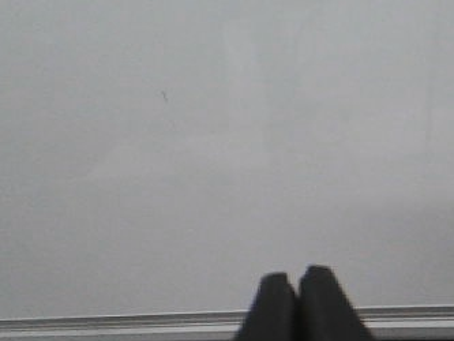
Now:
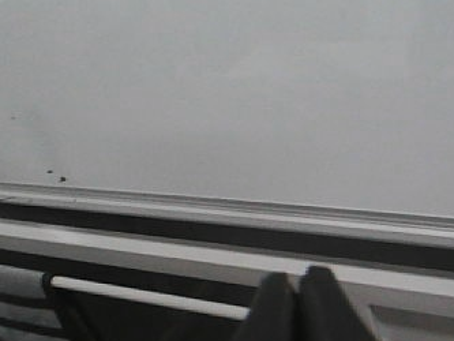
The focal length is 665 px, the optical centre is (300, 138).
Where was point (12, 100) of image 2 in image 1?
out of view
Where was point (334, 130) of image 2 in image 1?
[188, 231]
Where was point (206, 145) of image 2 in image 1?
[56, 260]
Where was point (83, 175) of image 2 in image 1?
out of view
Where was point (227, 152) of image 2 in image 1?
[78, 264]
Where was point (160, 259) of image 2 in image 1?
out of view
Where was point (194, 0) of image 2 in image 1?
[31, 113]
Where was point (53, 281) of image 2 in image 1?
out of view
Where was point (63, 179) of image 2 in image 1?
out of view
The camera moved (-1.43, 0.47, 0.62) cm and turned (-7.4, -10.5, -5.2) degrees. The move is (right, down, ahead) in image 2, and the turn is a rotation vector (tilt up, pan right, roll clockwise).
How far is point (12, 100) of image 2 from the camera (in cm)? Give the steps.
In image 1: out of view, so can't triangulate
Depth ≈ 47.0 cm
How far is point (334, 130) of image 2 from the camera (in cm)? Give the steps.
In image 1: (188, 231)
Lens distortion: small
Corrected for the turn = (188, 231) rotated by (7.4, 10.5, 5.2) degrees = (307, 139)
Shift in x = 307 - 334 = -27 px
Pixels from centre = 307 - 300 = 7 px
Depth = (focal length * move right - pixels from centre * move ahead) / shift = (665 * (-1.43) - 7 * 0.62) / (-27) = (-950.95 - 4.34) / (-27) = -955.29 / (-27) = 35.4 cm
